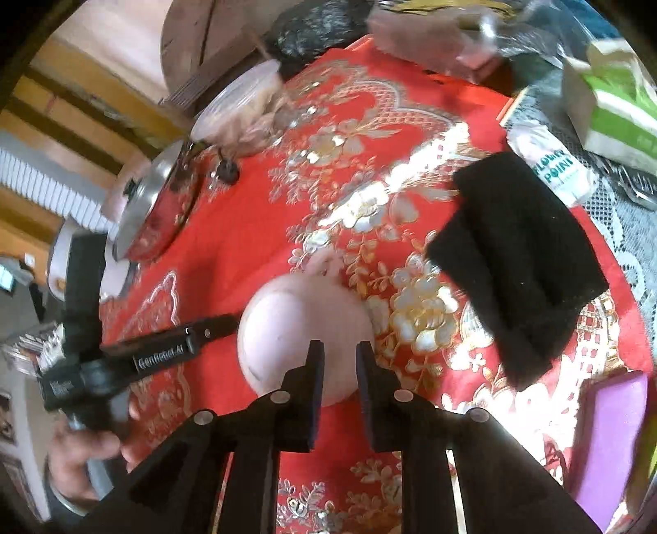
The spot at (x=281, y=136) — depth in centimetres? Format: JSON
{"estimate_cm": 31.5}
Is the spot at (x=325, y=187) less than 10 cm from the camera? Format: JSON
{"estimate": false}
Need the farther of the spot at (x=494, y=176) and the spot at (x=382, y=217) from the camera. Format: JSON
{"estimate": "spot at (x=382, y=217)"}
Depth check: is the spot at (x=463, y=232) in front of the spot at (x=524, y=281) from the camera's point of view? Format: JSON
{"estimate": false}
